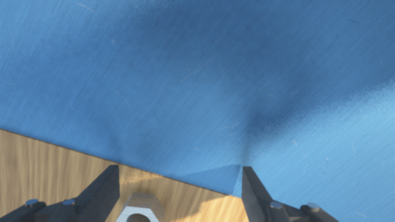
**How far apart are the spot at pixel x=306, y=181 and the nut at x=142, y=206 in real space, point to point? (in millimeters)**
approx 103 mm

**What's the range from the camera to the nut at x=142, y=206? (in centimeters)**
That's 16.4 cm.

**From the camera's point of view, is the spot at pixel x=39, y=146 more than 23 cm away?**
No.

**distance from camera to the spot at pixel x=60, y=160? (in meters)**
About 0.171 m from the camera.

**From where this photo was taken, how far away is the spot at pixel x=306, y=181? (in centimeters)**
It's 16.4 cm away.

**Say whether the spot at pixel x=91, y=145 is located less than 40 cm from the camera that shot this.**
Yes.

